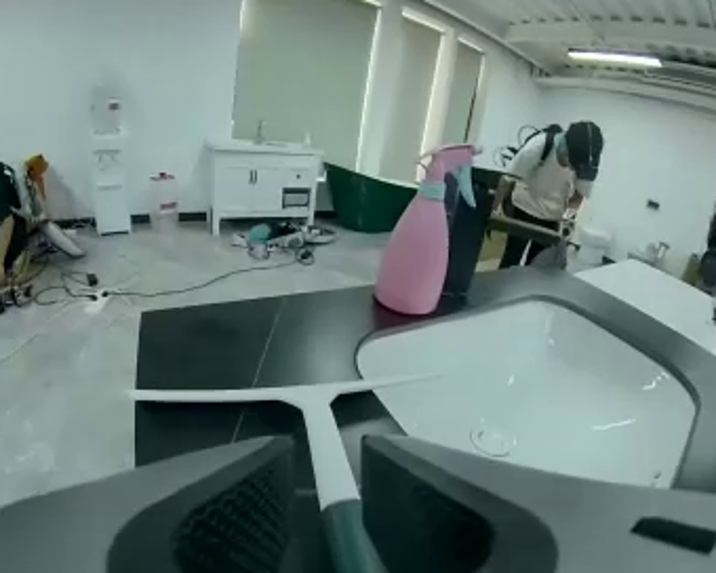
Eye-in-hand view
distance camera to point (100,418) = 0.89 m
the white cabinet at pixel (257,188) depth = 2.69 m
point (489,97) distance from lens = 4.08 m
